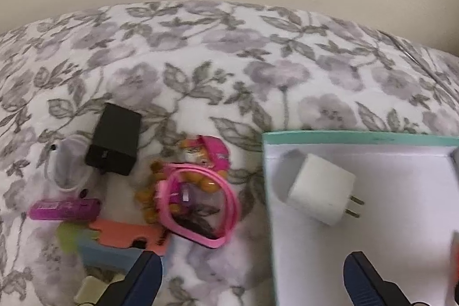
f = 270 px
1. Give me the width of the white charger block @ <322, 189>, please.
1.7 inches.
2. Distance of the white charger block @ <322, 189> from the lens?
7.5 inches.
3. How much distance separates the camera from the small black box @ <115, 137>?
7.7 inches.
